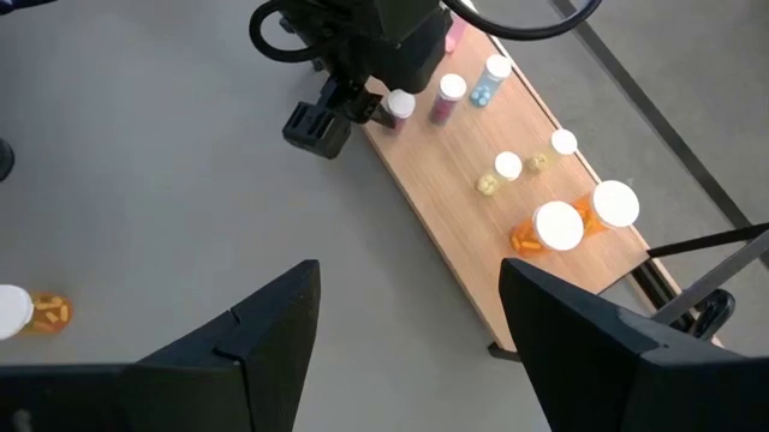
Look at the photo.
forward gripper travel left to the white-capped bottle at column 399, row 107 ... 28.6 cm
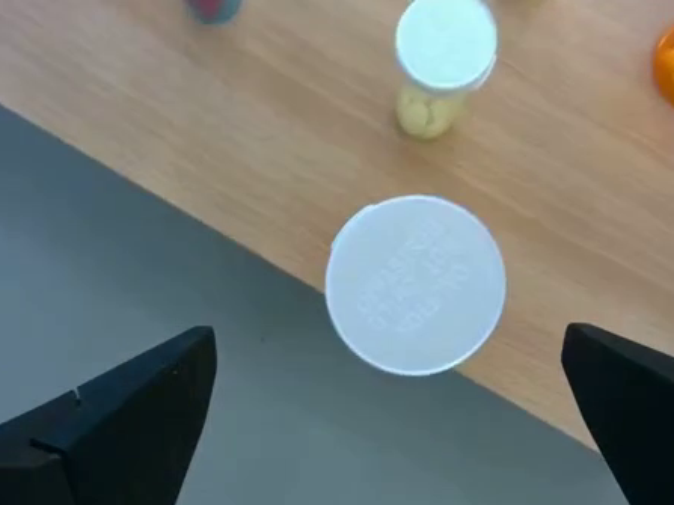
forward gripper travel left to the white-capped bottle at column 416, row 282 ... 1.5 cm
